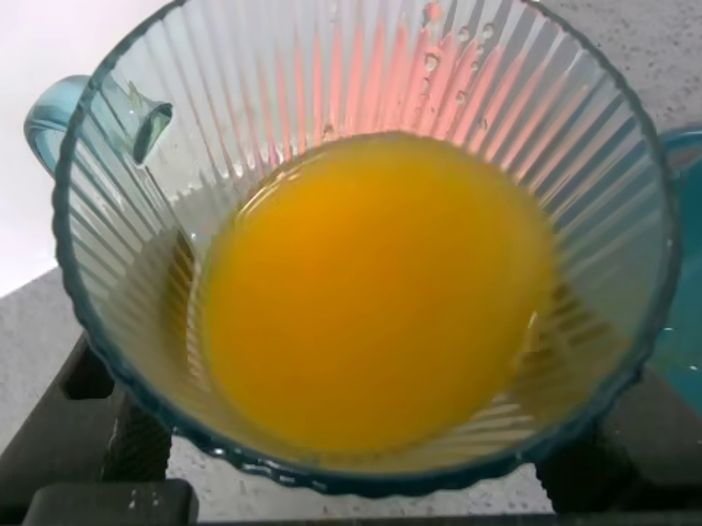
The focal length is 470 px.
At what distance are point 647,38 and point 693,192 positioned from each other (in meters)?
0.159

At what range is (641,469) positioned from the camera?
7.1 centimetres

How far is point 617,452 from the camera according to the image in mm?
74

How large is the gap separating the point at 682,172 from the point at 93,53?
14.24 inches

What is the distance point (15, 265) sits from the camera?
0.432 meters

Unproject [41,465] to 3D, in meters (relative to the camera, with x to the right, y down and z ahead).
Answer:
(-0.044, 0.029, 0.062)

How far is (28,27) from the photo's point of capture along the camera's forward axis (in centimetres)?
28.2

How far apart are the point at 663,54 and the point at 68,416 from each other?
0.424 m

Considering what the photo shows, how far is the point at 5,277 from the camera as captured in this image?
439 millimetres

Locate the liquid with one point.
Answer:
[371,293]

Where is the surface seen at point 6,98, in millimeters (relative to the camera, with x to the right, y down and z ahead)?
(-247, -118, 311)

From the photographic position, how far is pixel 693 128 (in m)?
0.331

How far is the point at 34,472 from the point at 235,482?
284mm

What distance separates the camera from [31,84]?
1.016 ft

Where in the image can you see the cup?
[276, 103]

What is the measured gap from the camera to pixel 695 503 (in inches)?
2.77
